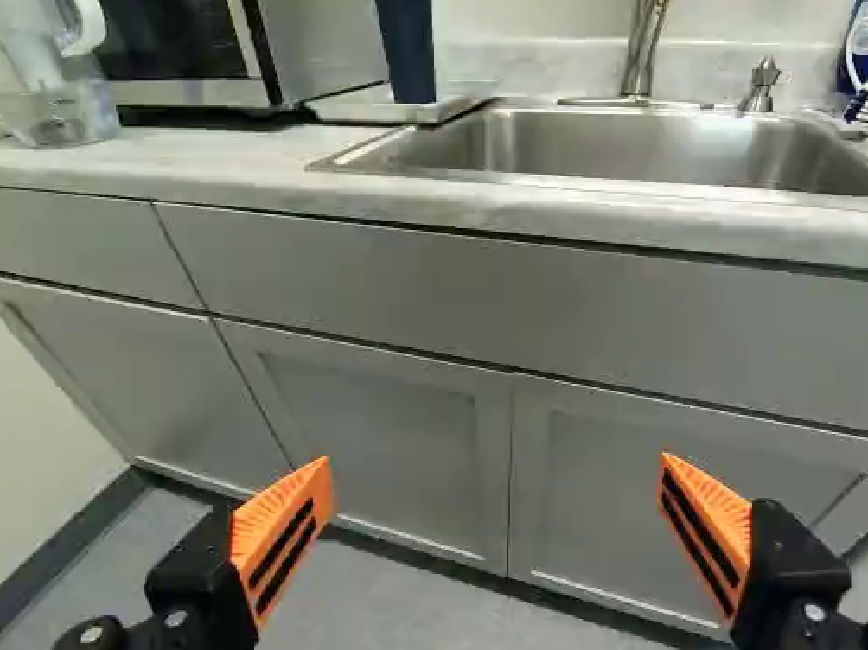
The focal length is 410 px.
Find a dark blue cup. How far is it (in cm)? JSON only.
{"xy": [408, 40], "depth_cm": 62.3}
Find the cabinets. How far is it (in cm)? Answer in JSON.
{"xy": [391, 438], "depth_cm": 67.0}
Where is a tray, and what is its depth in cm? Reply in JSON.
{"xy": [346, 109], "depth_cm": 61.8}
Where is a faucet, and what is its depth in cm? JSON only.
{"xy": [644, 33], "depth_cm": 62.8}
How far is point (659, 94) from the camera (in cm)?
76.4
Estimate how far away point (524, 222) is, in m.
0.374
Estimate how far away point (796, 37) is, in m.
0.683
